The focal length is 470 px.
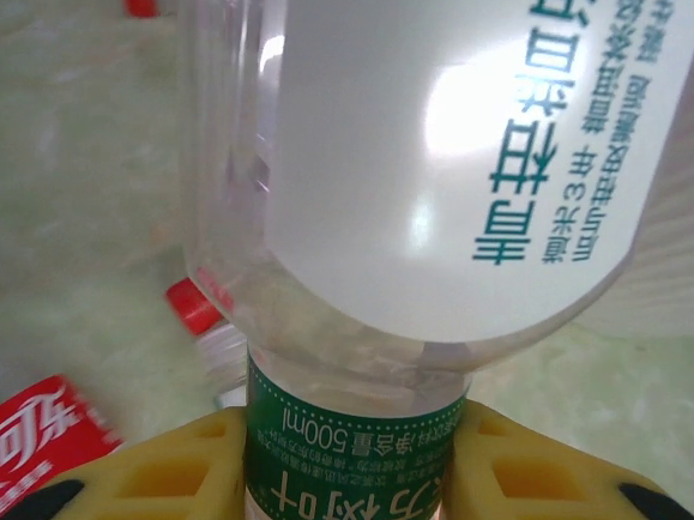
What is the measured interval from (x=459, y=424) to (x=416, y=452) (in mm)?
12

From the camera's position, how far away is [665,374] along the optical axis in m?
0.365

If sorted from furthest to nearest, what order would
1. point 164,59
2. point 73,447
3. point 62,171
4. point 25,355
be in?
point 164,59
point 62,171
point 25,355
point 73,447

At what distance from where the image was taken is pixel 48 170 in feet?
0.917

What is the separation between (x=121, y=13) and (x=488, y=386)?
0.359 meters

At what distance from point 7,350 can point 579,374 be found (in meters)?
0.367

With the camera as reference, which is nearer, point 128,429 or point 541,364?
point 128,429

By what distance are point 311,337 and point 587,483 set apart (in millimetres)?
40

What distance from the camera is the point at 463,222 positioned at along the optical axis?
2.03 inches

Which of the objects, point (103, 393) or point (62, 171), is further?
point (62, 171)

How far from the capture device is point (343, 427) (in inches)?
2.52

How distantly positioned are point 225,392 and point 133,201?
13.0 centimetres

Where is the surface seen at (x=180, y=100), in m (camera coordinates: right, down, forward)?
(-0.112, -0.107, 0.312)

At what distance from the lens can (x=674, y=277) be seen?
261 mm

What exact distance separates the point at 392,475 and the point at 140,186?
10.81 inches

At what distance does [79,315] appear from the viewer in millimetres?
264

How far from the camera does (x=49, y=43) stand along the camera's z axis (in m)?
0.300

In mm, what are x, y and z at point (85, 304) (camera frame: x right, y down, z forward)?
(-150, 26, 266)

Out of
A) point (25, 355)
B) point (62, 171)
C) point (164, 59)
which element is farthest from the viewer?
point (164, 59)

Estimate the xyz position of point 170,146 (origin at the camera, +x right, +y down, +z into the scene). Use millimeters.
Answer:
(-115, -74, 304)

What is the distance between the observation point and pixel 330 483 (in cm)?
6.0

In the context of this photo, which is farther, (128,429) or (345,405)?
(128,429)

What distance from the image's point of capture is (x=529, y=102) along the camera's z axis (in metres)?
0.048
